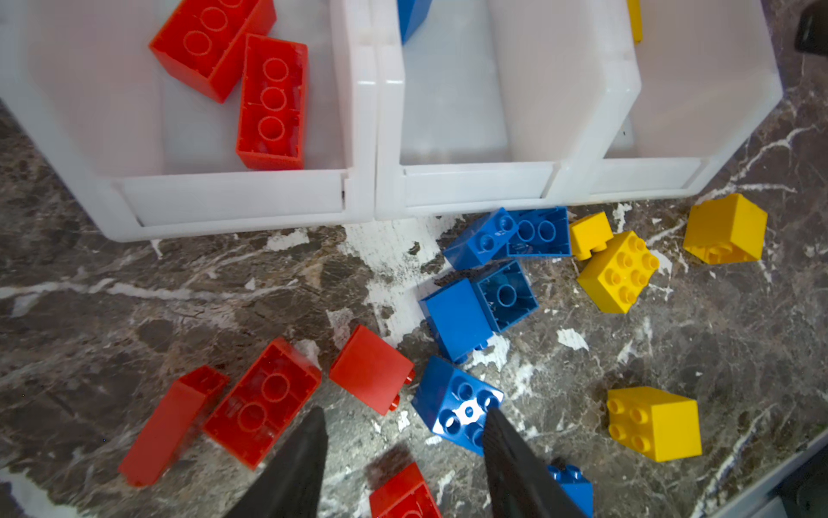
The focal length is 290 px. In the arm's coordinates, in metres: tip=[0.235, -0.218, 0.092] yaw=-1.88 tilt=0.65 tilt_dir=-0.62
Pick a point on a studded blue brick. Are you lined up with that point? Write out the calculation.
Studded blue brick: at (454, 403)
Where the gripper would land, going straight down: (371, 375)
Error right in the image ~ 0.039 m
Error up in the image ~ -0.011 m
Image right, in the arm's axes = (cos(yaw), sin(yaw)) = (cos(-1.88), sin(-1.88)) = (-0.304, -0.953)
Image up, in the arm's axes = (-sin(yaw), cos(yaw)) = (0.953, -0.304)
Move = error right * image right + error up * image up = 0.039 * (-0.304, -0.953) + (-0.011) * (0.953, -0.304) = (-0.022, -0.034) m
New position = tip + move = (0.235, -0.218) + (-0.022, -0.034) = (0.213, -0.252) m
Length of the move = sqrt((-0.022)**2 + (-0.034)**2) = 0.040 m
Lined up (within 0.02 m)? 0.040 >= 0.02, so no
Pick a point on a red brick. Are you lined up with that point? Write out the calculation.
Red brick: at (403, 493)
Where the gripper would land, going straight down: (371, 375)
Error right in the image ~ 0.017 m
Error up in the image ~ -0.056 m
Image right, in the arm's axes = (cos(yaw), sin(yaw)) = (cos(-1.88), sin(-1.88)) = (-0.304, -0.953)
Image up, in the arm's axes = (-sin(yaw), cos(yaw)) = (0.953, -0.304)
Move = error right * image right + error up * image up = 0.017 * (-0.304, -0.953) + (-0.056) * (0.953, -0.304) = (-0.059, 0.001) m
New position = tip + move = (0.235, -0.218) + (-0.059, 0.001) = (0.176, -0.217) m
Length of the move = sqrt((-0.059)**2 + 0.001**2) = 0.059 m
Lined up (within 0.02 m)? 0.059 >= 0.02, so no
